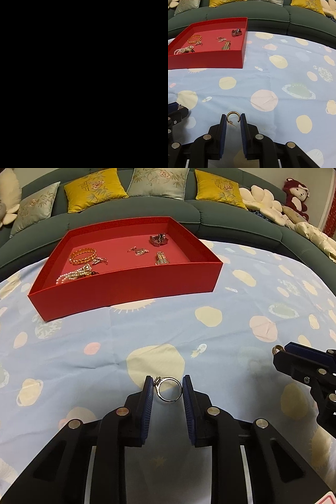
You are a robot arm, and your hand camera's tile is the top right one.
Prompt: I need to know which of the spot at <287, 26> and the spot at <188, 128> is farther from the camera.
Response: The spot at <287, 26>

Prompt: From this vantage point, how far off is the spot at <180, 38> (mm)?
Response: 283 mm

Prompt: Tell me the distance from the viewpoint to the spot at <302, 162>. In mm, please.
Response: 50 mm

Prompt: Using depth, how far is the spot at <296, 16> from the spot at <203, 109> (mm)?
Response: 924 mm

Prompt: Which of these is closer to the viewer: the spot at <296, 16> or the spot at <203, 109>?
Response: The spot at <203, 109>

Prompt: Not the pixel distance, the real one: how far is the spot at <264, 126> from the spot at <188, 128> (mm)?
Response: 126 mm

